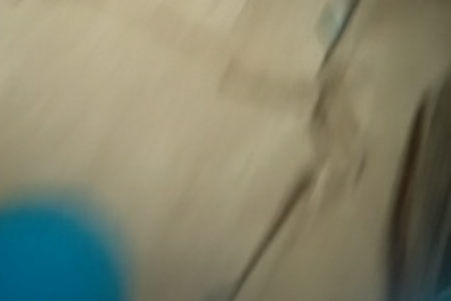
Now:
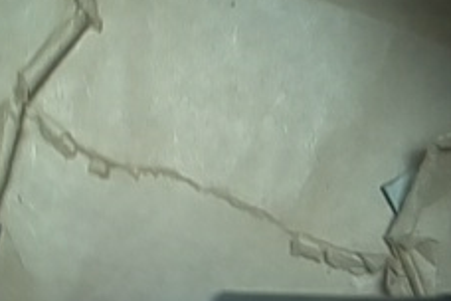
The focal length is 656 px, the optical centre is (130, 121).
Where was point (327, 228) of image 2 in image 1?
[265, 53]
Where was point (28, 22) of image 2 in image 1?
out of view
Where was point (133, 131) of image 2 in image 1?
out of view
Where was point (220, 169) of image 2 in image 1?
out of view
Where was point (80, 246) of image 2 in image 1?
out of view
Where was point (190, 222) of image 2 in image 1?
[121, 44]
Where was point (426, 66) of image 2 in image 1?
out of view
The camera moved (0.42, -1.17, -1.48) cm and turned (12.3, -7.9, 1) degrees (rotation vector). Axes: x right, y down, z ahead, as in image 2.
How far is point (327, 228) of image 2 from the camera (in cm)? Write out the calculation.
Match in image 1: (265, 53)
Lens distortion: small
Without the rotation = (265, 53) rotated by (-12.3, 7.9, -1) degrees = (363, 191)
Parallax in y = 191 − 228 = -37 px
Pixels from centre = 191 − 121 = 70 px
Depth = (focal length × move down − pixels from centre × move ahead) ÷ parallax = (656 × (-1.17) − 70 × (-1.48)) ÷ (-37) = (-767.52 − (-103.6)) ÷ (-37) = -663.92 ÷ (-37) = 17.9 cm
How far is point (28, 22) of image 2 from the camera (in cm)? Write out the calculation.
Match in image 1: out of view, so can't triangulate
Depth ≈ 18.6 cm
